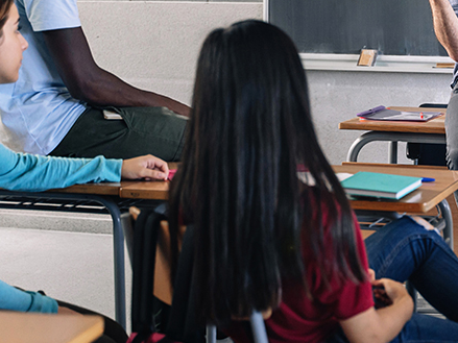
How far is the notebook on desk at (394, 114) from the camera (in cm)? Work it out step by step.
Opposite edges: (360, 112), (441, 114)
Real span ≈ 34.2 cm
Span in the image = √((441 − 360)² + (114 − 112)²) = 81 px
Focal length ≈ 1780 px
Distance from the camera = focal length × real span / span in the image = 1780 × 34.2 / 81 = 751.6 cm
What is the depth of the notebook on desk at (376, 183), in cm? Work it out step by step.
Opposite edges: (341, 182), (419, 186)
Real span ≈ 26.1 cm
Span in the image = √((419 − 341)² + (186 − 182)²) = 78 px
Distance from the camera = focal length × real span / span in the image = 1780 × 26.1 / 78 = 595.6 cm
